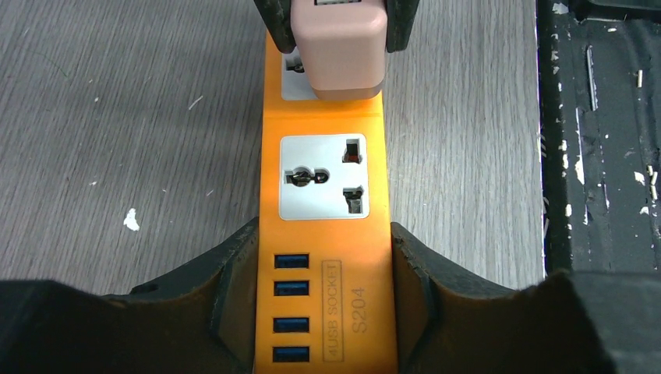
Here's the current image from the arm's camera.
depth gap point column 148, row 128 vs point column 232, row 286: 7.3 cm
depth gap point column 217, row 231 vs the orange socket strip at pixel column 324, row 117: 2.3 cm
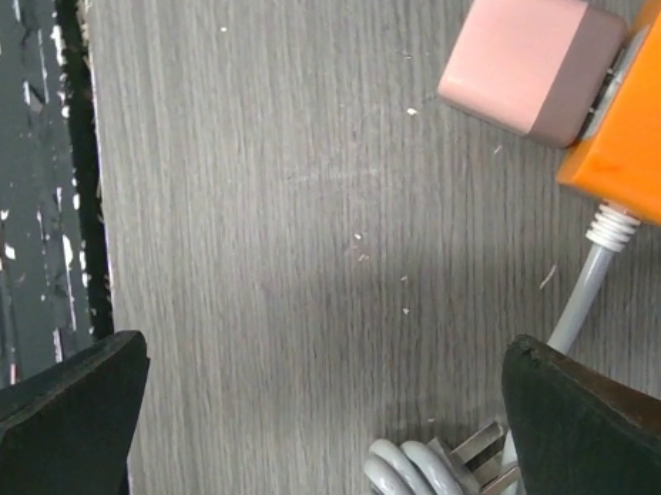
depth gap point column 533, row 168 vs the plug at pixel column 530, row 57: 3.0 cm
